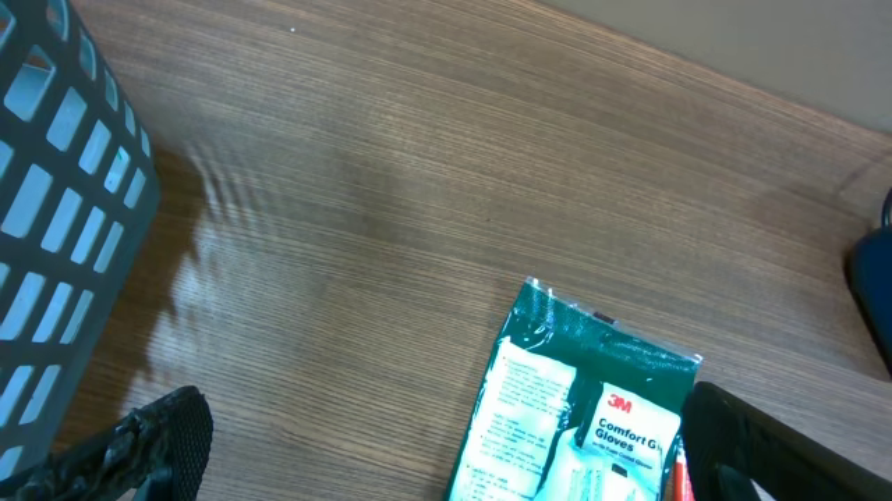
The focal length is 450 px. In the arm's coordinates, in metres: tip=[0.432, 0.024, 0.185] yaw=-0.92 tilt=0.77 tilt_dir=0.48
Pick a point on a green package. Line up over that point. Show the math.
Green package: at (572, 437)
Going straight down, the gripper lands at: (392, 397)
Offset right in the picture ≈ 0.111 m
Offset up in the picture ≈ -0.024 m
Picture right, in the arm's axes = (cos(yaw), sin(yaw)) = (cos(-0.92), sin(-0.92)) = (0.606, -0.796)
Picture up, in the arm's axes = (-sin(yaw), cos(yaw)) = (0.796, 0.606)
Move = offset right · picture right + offset up · picture up = 0.111 · (0.606, -0.796) + (-0.024) · (0.796, 0.606) = (0.048, -0.103) m
Target = tip + move = (0.432, 0.024) + (0.048, -0.103) = (0.480, -0.079) m
Distance to move = √(0.048² + (-0.103)²) = 0.114 m
Lined up before the move (within 0.02 m)? 0.114 ≥ 0.02, so no
